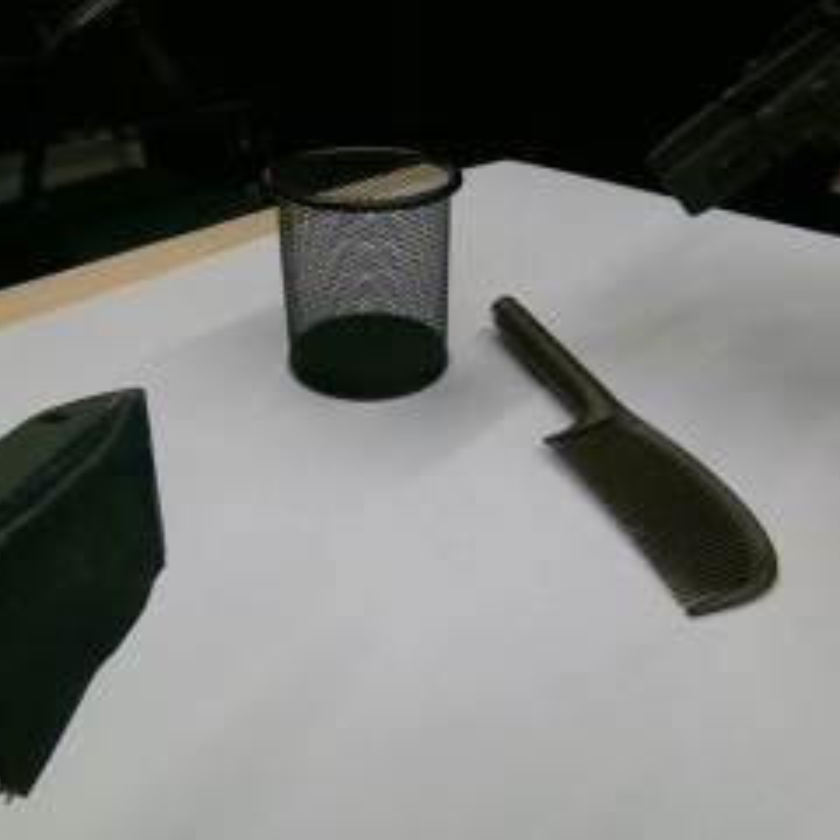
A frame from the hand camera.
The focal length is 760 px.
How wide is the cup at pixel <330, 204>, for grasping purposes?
Something like 2.9 inches.
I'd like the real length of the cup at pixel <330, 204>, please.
Around 4.9 inches, longest side.
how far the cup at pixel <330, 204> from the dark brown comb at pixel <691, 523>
About 7.6 inches.
